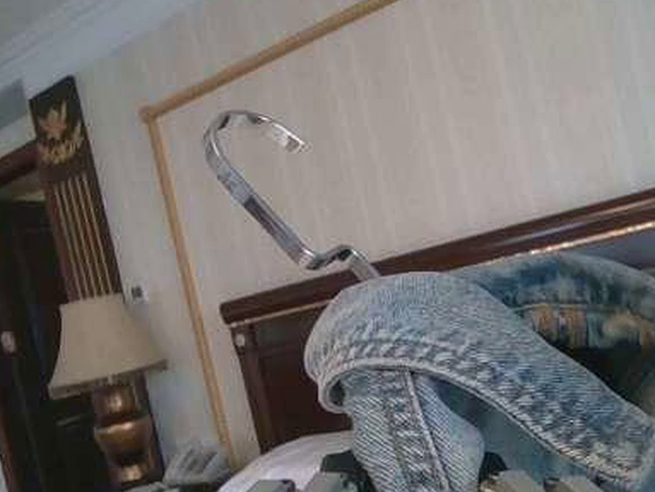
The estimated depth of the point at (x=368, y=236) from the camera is 2.2 meters.
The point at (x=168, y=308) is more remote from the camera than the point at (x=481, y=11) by 0.7 meters.
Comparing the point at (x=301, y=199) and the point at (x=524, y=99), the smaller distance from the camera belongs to the point at (x=524, y=99).
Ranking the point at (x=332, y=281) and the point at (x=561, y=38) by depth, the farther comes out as the point at (x=332, y=281).
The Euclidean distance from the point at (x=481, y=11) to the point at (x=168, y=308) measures 1.6 meters.
